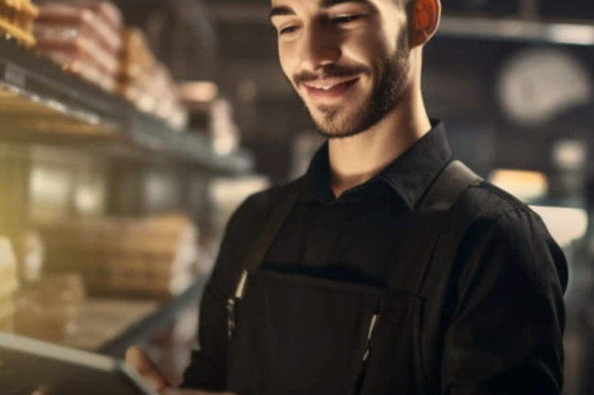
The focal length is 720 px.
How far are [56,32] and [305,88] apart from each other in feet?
3.97

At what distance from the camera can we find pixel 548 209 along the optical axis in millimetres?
6157

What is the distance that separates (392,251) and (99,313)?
1.65 meters

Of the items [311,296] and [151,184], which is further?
[151,184]

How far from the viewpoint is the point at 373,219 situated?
1383mm

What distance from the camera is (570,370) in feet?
20.2

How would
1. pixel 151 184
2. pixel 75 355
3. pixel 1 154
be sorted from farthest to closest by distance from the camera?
pixel 151 184 > pixel 1 154 > pixel 75 355

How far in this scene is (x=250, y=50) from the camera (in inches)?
308

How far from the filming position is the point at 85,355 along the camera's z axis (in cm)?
87

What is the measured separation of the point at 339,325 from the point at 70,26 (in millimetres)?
1404

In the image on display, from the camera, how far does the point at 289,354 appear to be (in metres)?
1.34

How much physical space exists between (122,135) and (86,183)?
1862mm

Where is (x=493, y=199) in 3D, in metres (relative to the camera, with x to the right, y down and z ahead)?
(0.35, 0.00, 1.28)

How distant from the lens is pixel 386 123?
4.52 feet

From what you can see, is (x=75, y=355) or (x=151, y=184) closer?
(x=75, y=355)

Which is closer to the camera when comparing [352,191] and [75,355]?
[75,355]

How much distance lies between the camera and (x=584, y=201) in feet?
18.4

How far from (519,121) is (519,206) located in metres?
6.48

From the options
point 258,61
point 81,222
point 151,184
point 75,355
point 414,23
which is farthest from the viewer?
point 258,61

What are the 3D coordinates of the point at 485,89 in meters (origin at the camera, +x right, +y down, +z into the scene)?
(1.96, -1.12, 7.58)

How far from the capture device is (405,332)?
1.23 metres

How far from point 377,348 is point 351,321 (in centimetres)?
7

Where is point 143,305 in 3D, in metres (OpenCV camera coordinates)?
(-0.62, 0.44, 2.91)
